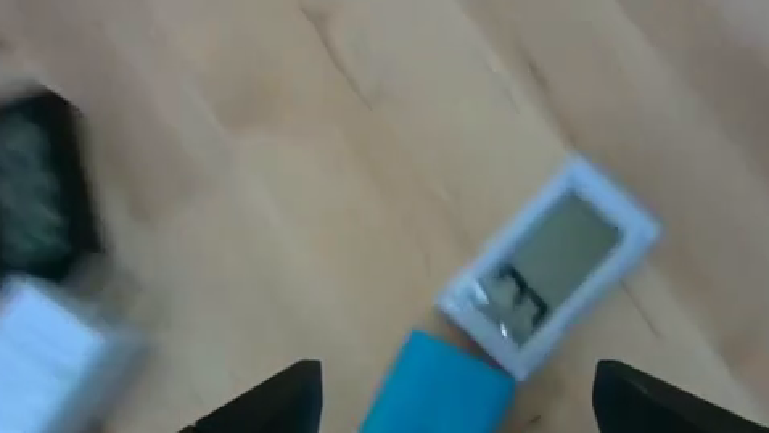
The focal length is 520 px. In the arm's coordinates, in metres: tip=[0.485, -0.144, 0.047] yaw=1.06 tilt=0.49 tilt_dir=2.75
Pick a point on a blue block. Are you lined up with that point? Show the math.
Blue block: at (435, 417)
Where the gripper would land: (462, 376)
Offset right in the image ≈ -0.007 m
Offset up in the image ≈ -0.010 m
Image right, in the arm's axes = (cos(yaw), sin(yaw)) = (cos(1.06), sin(1.06)) = (0.489, 0.872)
Image up, in the arm's axes = (-sin(yaw), cos(yaw)) = (-0.872, 0.489)
Move = offset right × image right + offset up × image up = -0.007 × (0.489, 0.872) + (-0.010) × (-0.872, 0.489) = (0.005, -0.011) m
New position = tip + move = (0.485, -0.144) + (0.005, -0.011) = (0.490, -0.155) m
Length of the move = √(0.005² + (-0.011)²) = 0.012 m
Lined up (within 0.02 m)? 0.012 < 0.02, so yes
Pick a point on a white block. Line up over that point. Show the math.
White block: at (36, 374)
Where the gripper would land: (462, 376)
Offset right in the image ≈ -0.125 m
Offset up in the image ≈ 0.001 m
Image right, in the arm's axes = (cos(yaw), sin(yaw)) = (cos(1.06), sin(1.06)) = (0.489, 0.872)
Image up, in the arm's axes = (-sin(yaw), cos(yaw)) = (-0.872, 0.489)
Move = offset right × image right + offset up × image up = -0.125 × (0.489, 0.872) + 0.001 × (-0.872, 0.489) = (-0.062, -0.109) m
New position = tip + move = (0.485, -0.144) + (-0.062, -0.109) = (0.423, -0.253) m
Length of the move = √((-0.062)² + (-0.109)²) = 0.125 m
Already lined up (within 0.02 m)? 0.125 ≥ 0.02, so no
